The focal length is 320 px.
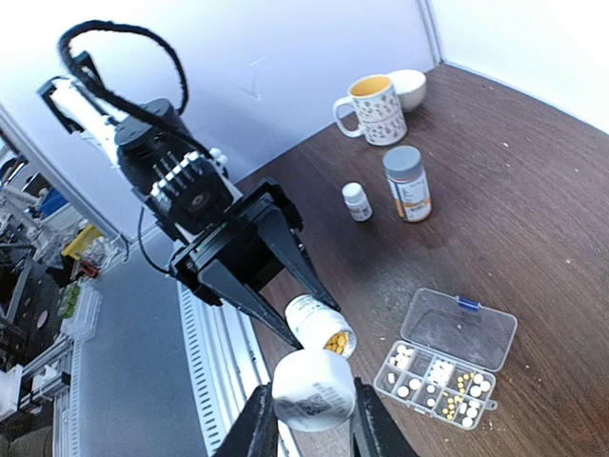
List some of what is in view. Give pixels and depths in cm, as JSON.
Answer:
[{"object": "white cap", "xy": [313, 388], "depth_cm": 7.9}, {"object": "organizer box", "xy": [461, 329], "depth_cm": 34.1}, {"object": "brown table", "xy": [533, 239], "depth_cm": 36.6}]

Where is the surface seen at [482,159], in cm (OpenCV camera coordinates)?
(29.8, -11.4, 49.1)

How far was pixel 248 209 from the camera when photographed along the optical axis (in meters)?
0.228

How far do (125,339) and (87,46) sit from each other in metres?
0.606

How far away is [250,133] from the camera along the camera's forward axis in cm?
75.2

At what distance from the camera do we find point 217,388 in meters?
0.415

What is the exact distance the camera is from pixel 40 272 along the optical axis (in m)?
3.050

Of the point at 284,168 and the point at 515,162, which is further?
the point at 284,168

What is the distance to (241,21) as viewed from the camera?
589 millimetres

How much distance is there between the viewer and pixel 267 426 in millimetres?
69

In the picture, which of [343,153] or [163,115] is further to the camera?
[343,153]

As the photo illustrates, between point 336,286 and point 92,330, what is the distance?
58.4 centimetres

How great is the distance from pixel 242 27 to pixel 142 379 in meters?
0.727

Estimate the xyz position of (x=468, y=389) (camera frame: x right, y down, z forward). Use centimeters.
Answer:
(17.4, 17.8, 29.1)

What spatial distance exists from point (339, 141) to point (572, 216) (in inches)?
19.23

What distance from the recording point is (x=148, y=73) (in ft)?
1.881

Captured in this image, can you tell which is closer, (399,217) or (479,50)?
(399,217)

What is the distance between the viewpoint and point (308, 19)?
2.091ft
